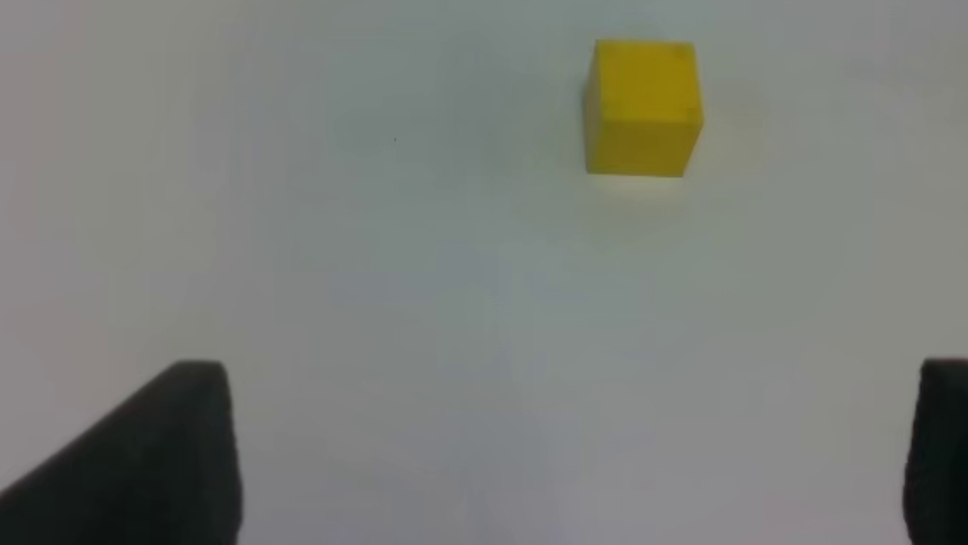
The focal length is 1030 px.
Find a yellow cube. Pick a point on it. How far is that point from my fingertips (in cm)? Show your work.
Where the fingertips would meet: pixel (584, 394), depth ≈ 12.4 cm
Yellow cube: pixel (642, 96), depth ≈ 39.0 cm
Ahead = object depth − fingertip depth = 39.0 − 12.4 = 26.6 cm
Right of the fingertips ≈ 2.9 cm
Down from the fingertips ≈ -4.7 cm
Straight-line distance = √(ahead² + right² + down²) = √(26.6² + 2.9² + (-4.7)²) = 27.2 cm
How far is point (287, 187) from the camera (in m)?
0.404
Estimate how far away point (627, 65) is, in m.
0.398
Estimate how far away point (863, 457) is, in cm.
35.8
